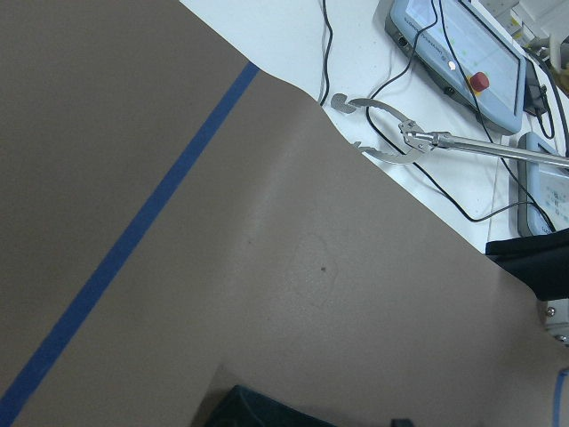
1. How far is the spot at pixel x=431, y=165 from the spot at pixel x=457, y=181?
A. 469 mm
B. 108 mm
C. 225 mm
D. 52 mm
D
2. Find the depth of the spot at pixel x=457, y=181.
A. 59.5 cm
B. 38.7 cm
A
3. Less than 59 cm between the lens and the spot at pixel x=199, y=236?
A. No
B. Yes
B
